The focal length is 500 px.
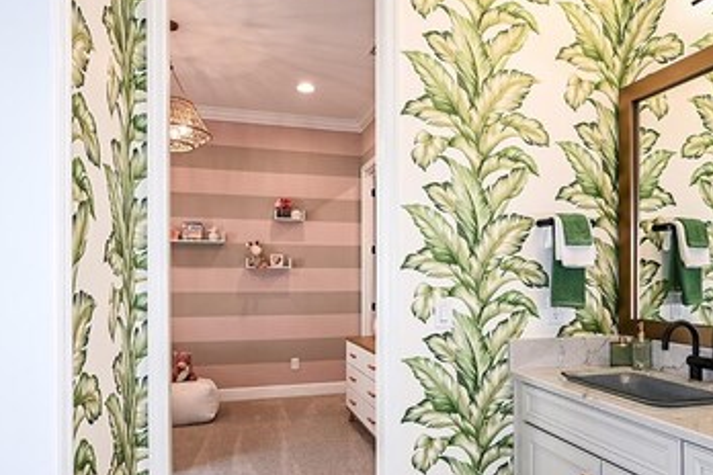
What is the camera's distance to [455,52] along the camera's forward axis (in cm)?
207

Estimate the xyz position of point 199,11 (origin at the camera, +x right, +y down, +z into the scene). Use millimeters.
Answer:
(-948, -1379, 3270)

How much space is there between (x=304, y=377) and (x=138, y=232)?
12.4ft

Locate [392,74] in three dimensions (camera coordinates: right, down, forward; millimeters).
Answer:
(152, -629, 2003)

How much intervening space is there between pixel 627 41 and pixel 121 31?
2.08m

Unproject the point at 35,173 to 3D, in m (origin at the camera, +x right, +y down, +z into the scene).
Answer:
(-0.60, -0.12, 0.99)

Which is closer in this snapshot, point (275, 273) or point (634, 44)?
point (634, 44)

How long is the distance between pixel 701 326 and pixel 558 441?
0.73 m

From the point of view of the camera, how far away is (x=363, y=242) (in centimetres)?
543

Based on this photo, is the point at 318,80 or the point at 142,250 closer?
the point at 142,250

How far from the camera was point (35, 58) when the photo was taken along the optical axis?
1.01 metres

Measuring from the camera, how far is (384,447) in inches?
75.9

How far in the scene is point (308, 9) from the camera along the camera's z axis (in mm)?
3201

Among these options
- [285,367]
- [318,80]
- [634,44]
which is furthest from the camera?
[285,367]

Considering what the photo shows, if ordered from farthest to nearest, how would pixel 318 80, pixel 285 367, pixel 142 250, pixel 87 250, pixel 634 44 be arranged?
1. pixel 285 367
2. pixel 318 80
3. pixel 634 44
4. pixel 142 250
5. pixel 87 250

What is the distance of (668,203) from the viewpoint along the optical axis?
2.00m

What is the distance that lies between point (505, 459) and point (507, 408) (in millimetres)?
218

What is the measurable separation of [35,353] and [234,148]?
4.44 m

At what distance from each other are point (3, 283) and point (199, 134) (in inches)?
113

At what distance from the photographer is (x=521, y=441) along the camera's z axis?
198 cm

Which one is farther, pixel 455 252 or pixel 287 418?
pixel 287 418

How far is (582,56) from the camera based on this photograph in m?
2.23

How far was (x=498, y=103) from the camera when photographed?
2.11m
